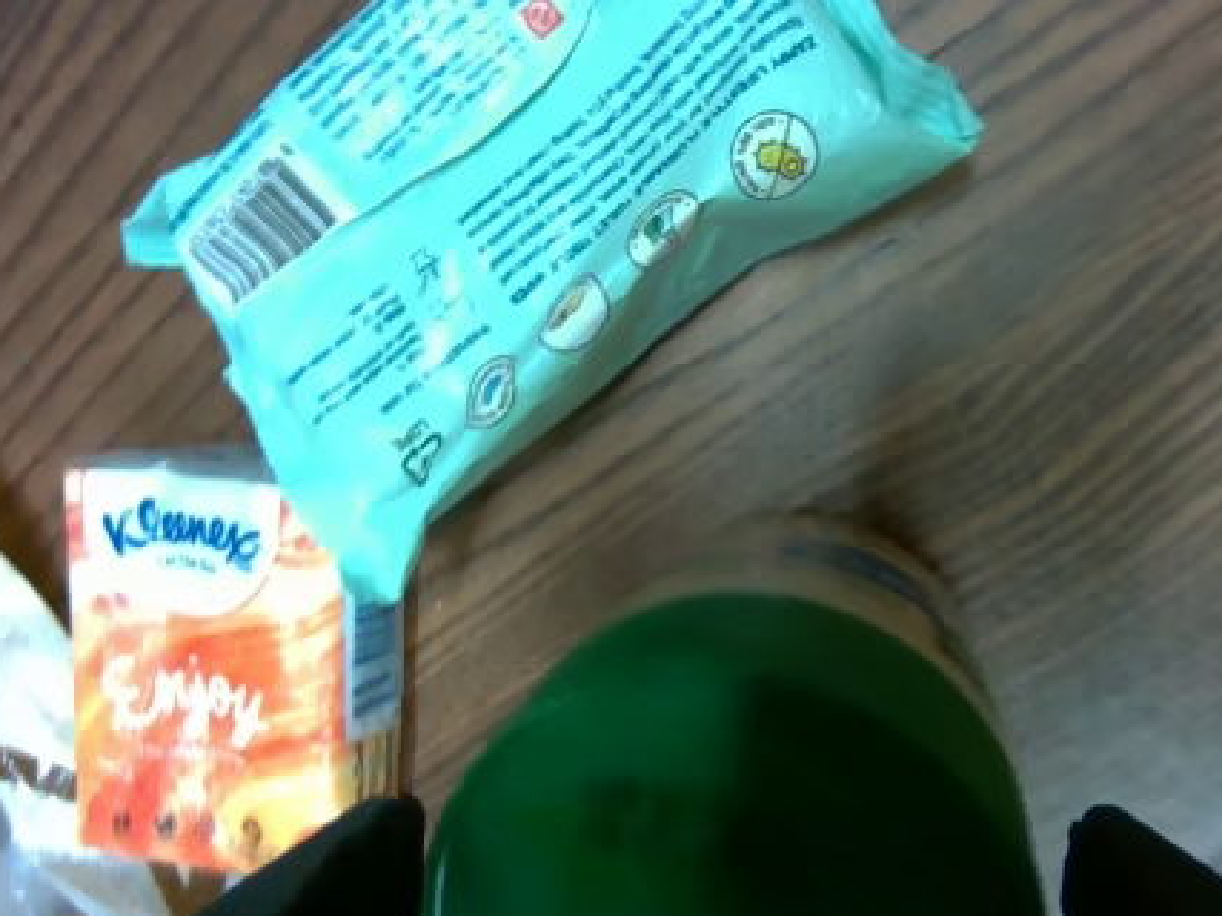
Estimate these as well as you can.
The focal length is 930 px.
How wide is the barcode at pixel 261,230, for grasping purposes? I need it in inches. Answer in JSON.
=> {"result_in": 0.5}
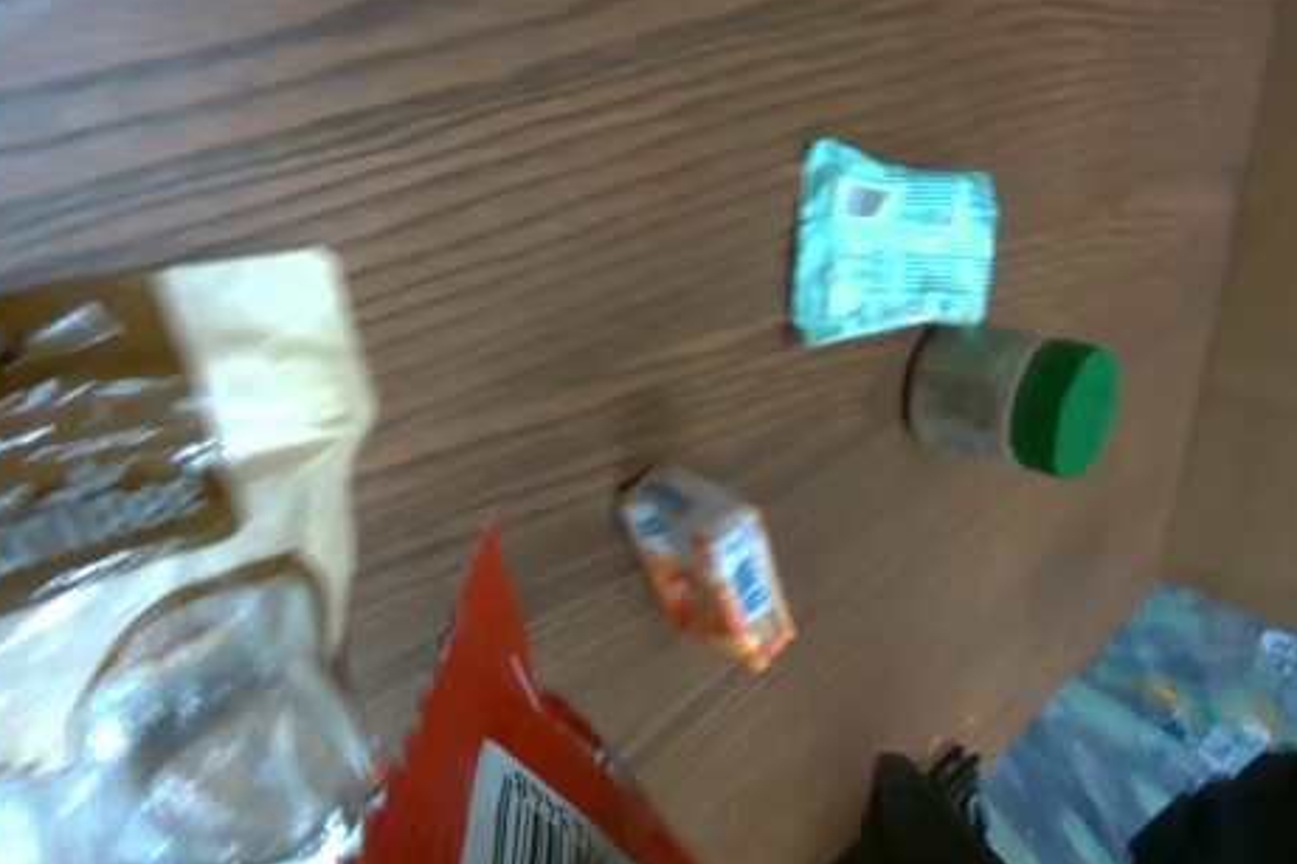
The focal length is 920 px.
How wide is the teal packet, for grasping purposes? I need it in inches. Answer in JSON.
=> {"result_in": 2.7}
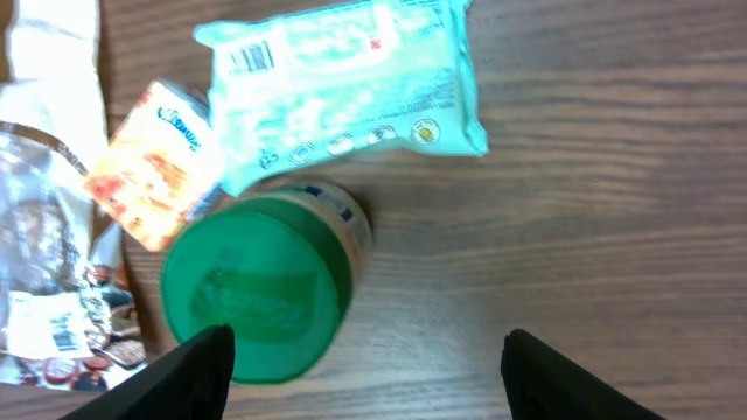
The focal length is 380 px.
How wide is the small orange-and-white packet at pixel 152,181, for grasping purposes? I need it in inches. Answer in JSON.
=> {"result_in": 2.2}
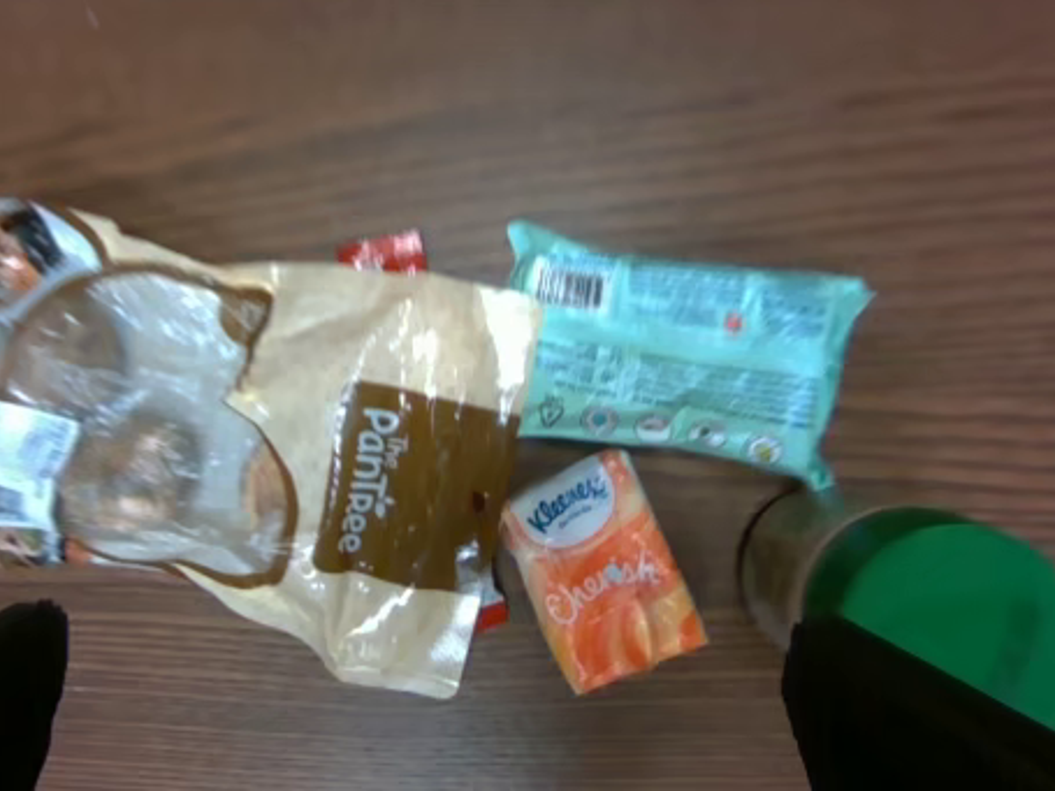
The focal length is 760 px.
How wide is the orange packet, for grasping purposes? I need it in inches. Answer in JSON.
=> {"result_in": 2.0}
